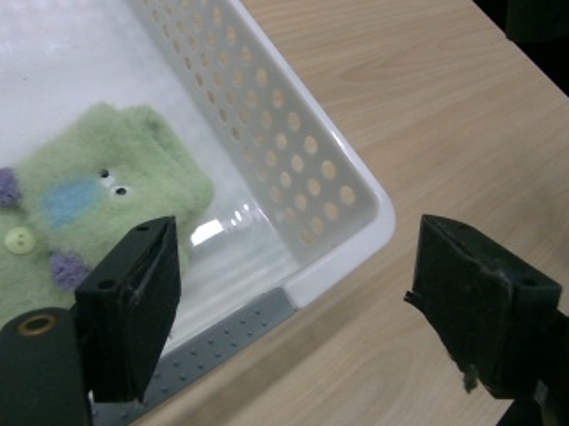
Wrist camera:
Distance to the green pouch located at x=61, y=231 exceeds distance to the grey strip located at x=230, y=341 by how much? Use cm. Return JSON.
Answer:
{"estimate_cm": 3.1}
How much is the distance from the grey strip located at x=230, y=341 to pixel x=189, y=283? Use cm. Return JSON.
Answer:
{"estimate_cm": 9.3}
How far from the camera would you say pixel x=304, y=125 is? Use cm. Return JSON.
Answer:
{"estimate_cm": 18.4}
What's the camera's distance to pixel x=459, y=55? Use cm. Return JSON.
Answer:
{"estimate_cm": 40.3}
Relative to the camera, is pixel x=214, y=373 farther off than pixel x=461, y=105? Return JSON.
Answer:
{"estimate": false}
